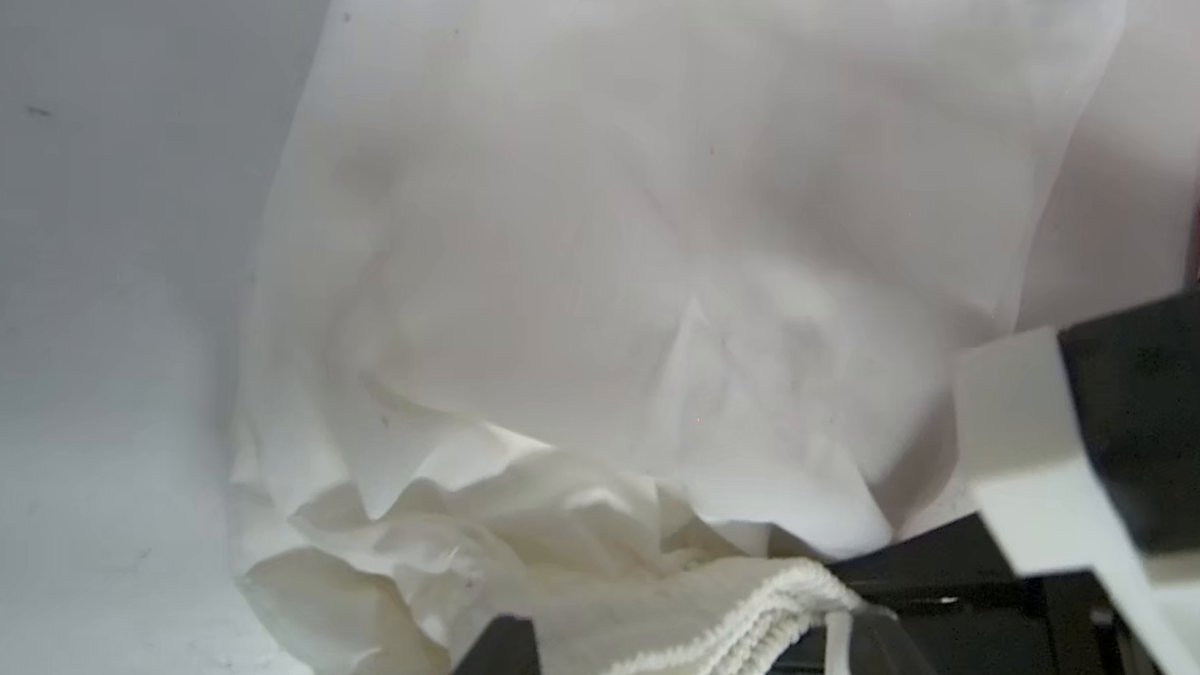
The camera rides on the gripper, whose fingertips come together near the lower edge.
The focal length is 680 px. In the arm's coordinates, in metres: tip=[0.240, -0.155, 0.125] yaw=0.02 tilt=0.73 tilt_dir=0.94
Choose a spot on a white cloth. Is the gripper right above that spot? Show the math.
White cloth: at (726, 14)
Spot straight below the gripper: (514, 483)
Offset right in the image ≈ 0.065 m
Offset up in the image ≈ 0.139 m
Image right, in the arm's axes = (cos(yaw), sin(yaw)) = (cos(0.02), sin(0.02)) = (1.000, 0.020)
Image up, in the arm's axes = (-sin(yaw), cos(yaw)) = (-0.020, 1.000)
Move = offset right × image right + offset up × image up = 0.065 × (1.000, 0.020) + 0.139 × (-0.020, 1.000) = (0.062, 0.140) m
New position = tip + move = (0.240, -0.155) + (0.062, 0.140) = (0.302, -0.015) m
Distance to move = √(0.062² + 0.140²) = 0.153 m
Lined up (within 0.02 m)? 0.153 ≥ 0.02, so no
